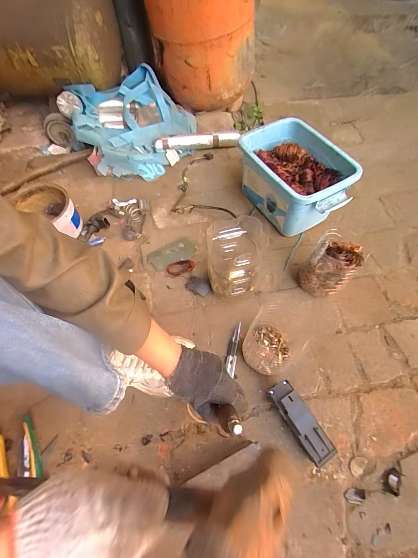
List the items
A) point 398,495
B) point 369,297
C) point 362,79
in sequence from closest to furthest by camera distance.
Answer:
1. point 398,495
2. point 369,297
3. point 362,79

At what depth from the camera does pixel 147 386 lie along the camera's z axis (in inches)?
19.70

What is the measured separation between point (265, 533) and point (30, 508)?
177 millimetres

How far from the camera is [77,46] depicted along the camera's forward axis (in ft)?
2.34

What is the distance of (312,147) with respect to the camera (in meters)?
0.69

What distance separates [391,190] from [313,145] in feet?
0.97

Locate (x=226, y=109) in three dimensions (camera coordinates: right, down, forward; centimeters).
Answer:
(5.9, -58.3, 96.2)

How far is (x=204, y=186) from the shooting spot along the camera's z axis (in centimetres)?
81.9

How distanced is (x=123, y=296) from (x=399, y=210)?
2.541 ft

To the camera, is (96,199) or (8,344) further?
(96,199)

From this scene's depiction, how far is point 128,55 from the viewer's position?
1.05 meters

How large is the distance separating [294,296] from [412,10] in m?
1.24

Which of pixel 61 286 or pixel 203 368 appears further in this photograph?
pixel 203 368

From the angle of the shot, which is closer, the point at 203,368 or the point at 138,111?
the point at 203,368

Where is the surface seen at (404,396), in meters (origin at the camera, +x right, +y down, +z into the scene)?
(0.380, 0.229, 0.543)

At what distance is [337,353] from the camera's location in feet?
1.92

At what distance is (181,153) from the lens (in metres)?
0.88

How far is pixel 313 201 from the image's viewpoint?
0.59m

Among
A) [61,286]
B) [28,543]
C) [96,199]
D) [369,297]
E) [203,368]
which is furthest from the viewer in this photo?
[96,199]

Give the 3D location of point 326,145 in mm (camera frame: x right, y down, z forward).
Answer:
(283, -320, 672)

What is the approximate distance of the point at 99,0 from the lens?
716 mm

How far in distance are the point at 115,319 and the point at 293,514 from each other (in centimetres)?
43.8

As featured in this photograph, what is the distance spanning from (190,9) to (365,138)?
0.64 m
